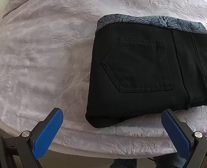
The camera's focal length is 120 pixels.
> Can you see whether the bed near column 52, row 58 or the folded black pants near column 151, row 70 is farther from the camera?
bed
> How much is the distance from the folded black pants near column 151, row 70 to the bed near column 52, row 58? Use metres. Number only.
0.231
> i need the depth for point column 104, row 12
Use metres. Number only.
0.274
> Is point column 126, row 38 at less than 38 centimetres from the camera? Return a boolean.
True
